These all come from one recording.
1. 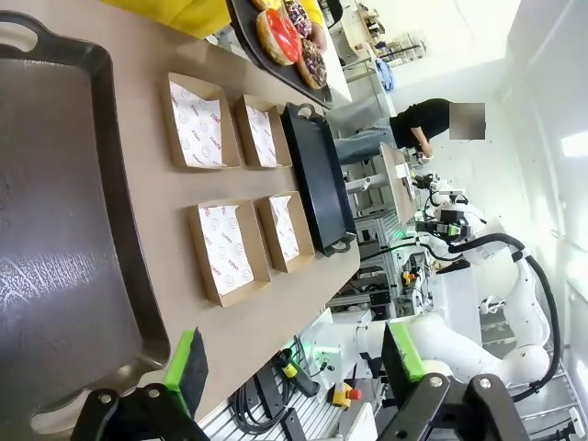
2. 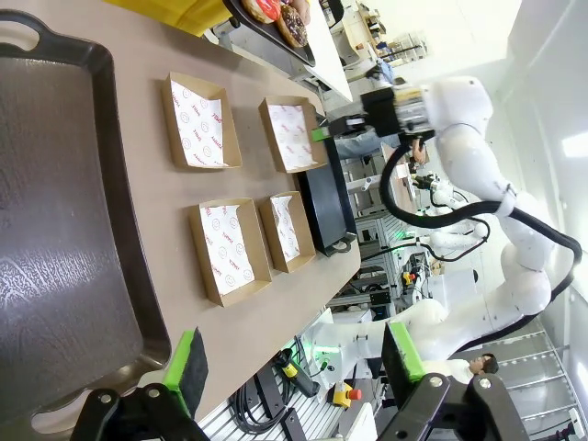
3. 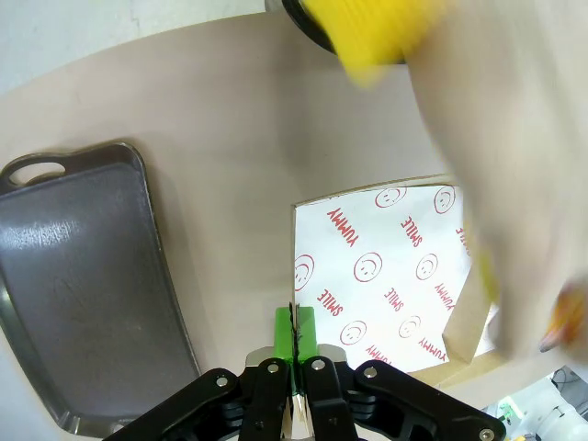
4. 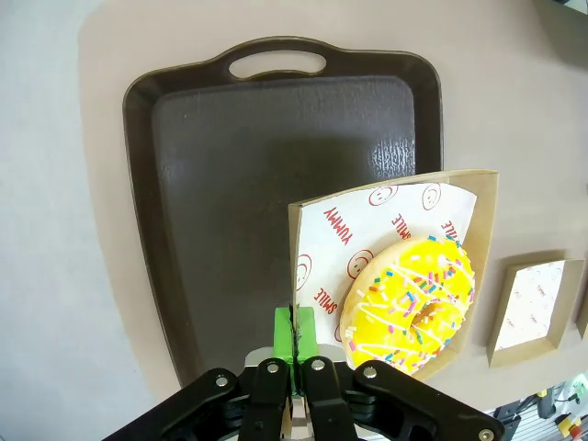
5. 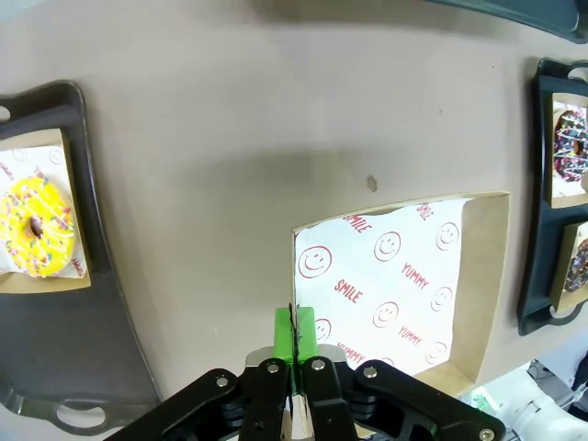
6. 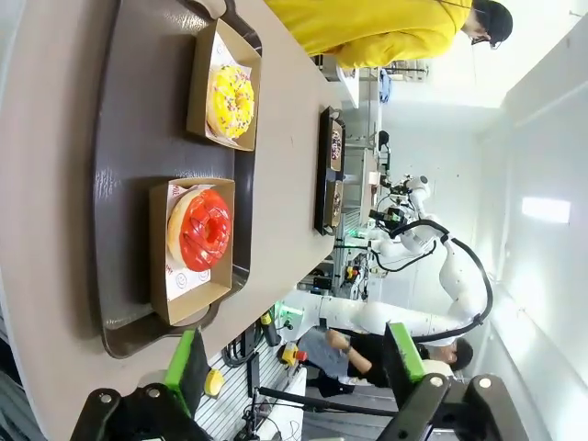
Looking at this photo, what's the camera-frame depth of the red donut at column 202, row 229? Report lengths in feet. 1.1ft
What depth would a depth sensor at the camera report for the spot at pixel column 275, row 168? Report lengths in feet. 2.1ft
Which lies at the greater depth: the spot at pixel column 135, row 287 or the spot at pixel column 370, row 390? The spot at pixel column 370, row 390
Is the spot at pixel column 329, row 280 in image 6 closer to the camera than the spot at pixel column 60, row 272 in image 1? No
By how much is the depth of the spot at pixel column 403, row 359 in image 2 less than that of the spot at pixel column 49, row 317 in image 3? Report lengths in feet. 0.8ft
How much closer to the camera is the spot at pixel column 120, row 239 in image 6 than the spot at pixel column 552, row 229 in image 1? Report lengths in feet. 8.8ft
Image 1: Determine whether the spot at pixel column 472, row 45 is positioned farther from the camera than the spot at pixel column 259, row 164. Yes
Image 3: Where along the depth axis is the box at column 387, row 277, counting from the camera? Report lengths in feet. 0.5ft
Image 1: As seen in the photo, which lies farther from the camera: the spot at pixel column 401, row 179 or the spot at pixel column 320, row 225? The spot at pixel column 401, row 179
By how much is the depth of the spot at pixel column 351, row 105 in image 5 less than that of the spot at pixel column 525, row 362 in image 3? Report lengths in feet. 0.4ft
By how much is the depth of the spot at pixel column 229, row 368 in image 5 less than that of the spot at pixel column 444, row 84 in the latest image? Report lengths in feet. 11.9ft
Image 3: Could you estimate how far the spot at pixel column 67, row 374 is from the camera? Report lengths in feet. 1.2ft
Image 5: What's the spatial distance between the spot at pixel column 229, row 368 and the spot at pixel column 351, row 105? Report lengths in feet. 1.0ft
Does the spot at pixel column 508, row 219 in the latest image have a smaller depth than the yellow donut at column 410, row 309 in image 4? No
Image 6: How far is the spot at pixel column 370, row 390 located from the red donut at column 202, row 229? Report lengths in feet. 12.9ft
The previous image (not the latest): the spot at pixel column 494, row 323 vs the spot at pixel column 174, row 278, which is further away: The spot at pixel column 494, row 323
